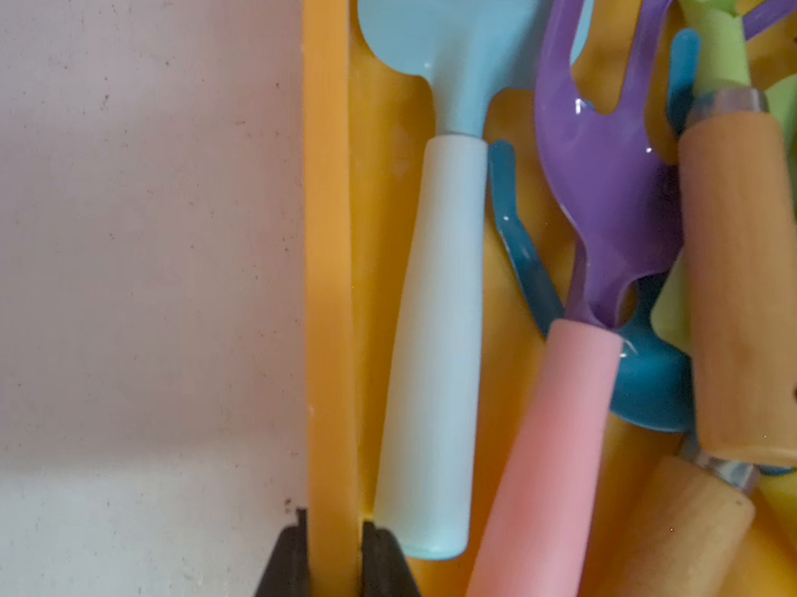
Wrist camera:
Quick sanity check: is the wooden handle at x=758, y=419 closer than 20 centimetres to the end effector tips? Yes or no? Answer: Yes.
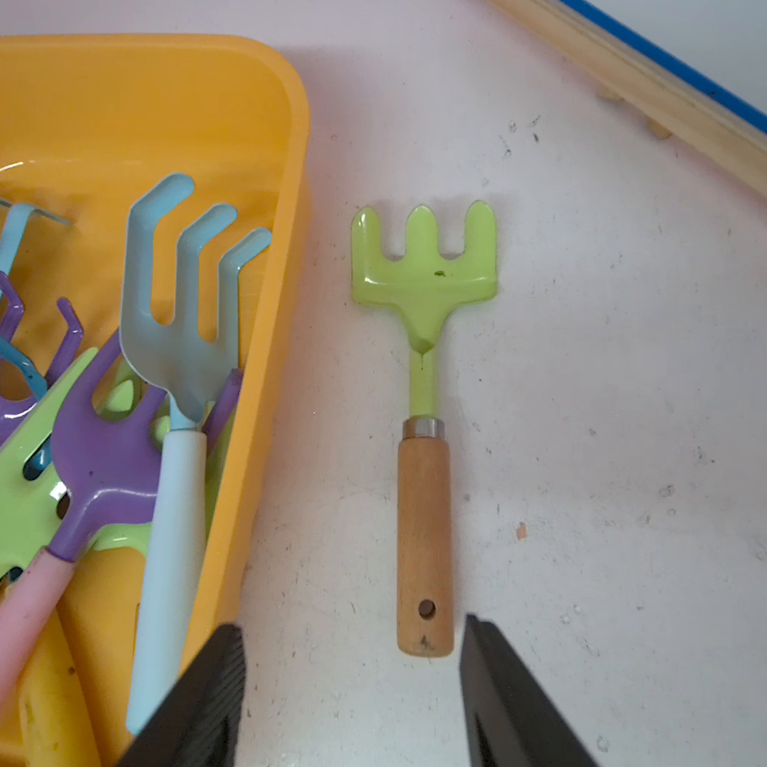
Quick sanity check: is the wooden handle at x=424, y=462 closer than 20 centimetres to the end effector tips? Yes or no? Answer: Yes.
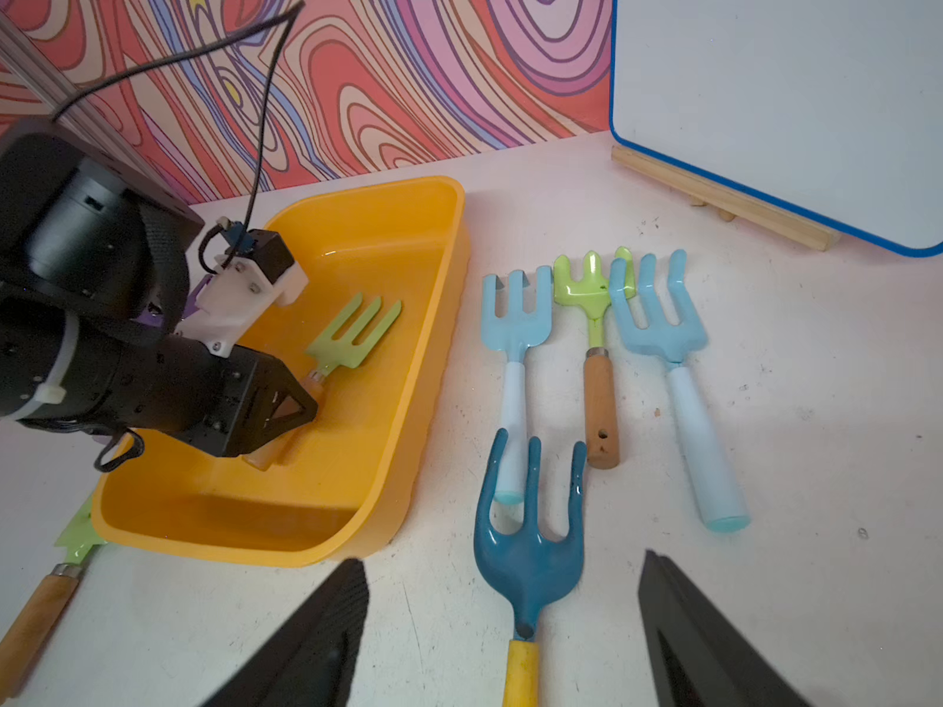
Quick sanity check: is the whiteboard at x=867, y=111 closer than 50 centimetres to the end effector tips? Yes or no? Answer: Yes.
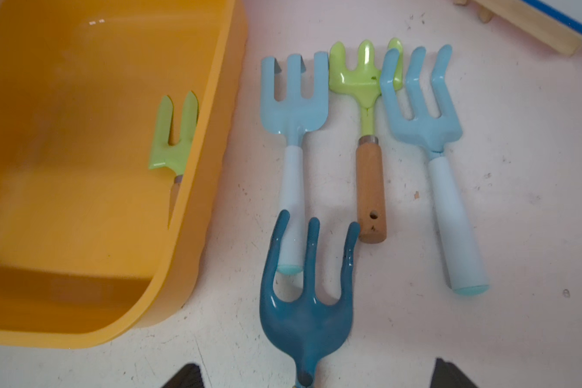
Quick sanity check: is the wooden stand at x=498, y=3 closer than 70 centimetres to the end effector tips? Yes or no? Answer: Yes.
